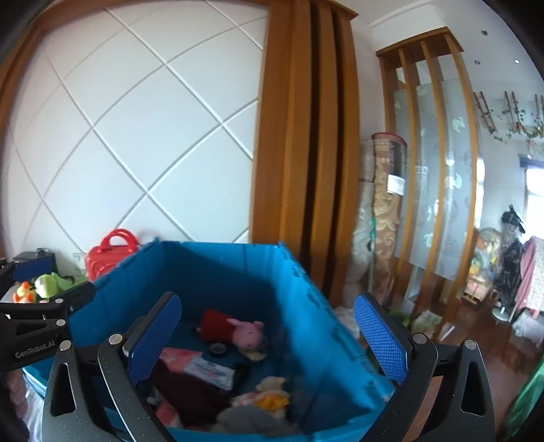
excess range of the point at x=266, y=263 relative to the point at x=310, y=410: 41.0 cm
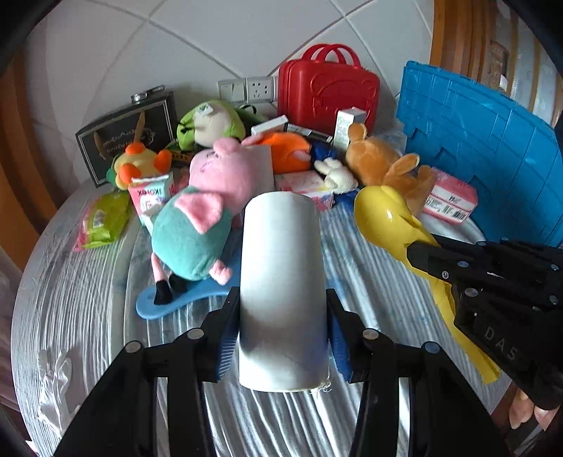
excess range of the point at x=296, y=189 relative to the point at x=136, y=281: 7.4 cm
